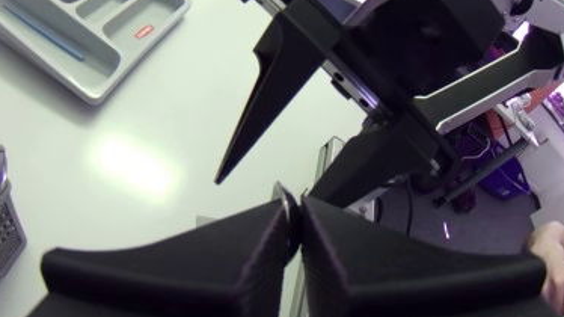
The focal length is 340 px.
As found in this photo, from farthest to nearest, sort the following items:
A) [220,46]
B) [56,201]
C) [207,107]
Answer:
[220,46], [207,107], [56,201]

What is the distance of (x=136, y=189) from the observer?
34.7 cm

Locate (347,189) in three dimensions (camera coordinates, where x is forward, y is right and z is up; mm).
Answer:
(170, 33, -16)

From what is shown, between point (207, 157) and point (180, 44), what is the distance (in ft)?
0.67

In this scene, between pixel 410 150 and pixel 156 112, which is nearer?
pixel 410 150

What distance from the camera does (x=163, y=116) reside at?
41.4cm

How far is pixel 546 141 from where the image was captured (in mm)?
2446

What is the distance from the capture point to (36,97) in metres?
0.32

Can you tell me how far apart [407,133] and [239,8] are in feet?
1.89

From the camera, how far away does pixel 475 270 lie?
3.9cm

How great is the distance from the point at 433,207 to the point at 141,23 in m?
1.85

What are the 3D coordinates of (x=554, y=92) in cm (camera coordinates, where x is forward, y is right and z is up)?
(223.0, 235.2, 48.5)

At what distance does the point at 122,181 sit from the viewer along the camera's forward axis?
0.34 metres

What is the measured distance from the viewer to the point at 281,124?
1.712ft

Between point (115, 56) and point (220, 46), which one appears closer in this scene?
point (115, 56)

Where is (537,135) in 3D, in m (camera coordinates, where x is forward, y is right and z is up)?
(2.436, 2.278, 0.134)

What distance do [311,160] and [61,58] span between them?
387 millimetres

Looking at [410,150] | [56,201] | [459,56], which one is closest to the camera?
[459,56]

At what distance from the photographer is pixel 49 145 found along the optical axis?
0.31 metres

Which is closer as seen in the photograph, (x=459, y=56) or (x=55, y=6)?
(x=459, y=56)

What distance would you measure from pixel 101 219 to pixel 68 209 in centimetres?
3.6

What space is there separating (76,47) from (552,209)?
3662 mm

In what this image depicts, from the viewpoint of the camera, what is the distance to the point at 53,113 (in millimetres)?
328
